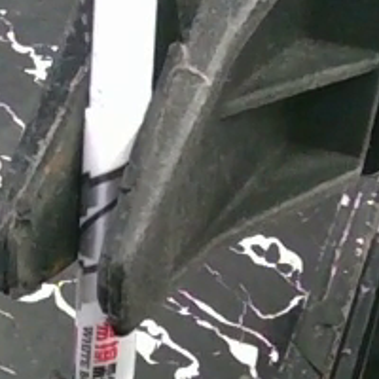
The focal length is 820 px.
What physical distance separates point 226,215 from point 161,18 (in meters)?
0.035

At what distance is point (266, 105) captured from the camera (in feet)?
0.486

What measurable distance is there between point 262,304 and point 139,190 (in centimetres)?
38.1

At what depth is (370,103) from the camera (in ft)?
0.527

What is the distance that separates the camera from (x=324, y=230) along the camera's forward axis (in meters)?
0.544

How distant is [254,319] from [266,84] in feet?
1.151

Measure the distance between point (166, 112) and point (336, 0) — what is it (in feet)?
0.182

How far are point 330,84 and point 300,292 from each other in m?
0.354

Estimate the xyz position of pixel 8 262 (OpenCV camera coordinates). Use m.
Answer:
(-0.025, 0.010, 0.112)

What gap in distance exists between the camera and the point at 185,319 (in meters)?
0.451

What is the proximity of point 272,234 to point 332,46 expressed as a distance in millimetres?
366

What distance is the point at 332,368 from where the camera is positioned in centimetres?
48.0

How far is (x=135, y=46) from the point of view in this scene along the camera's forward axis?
0.116 meters

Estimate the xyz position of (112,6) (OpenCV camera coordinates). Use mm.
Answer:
(-11, -25, 116)

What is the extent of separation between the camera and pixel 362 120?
0.533 ft

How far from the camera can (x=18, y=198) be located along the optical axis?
0.113 m

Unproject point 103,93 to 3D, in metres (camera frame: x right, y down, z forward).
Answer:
(-0.012, -0.013, 0.116)

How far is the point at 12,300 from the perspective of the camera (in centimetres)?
40.7
